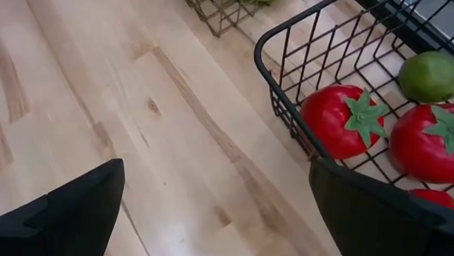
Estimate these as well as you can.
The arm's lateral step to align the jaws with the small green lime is 20.6 centimetres right.
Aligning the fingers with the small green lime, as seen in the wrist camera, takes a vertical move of 1.0 centimetres up.
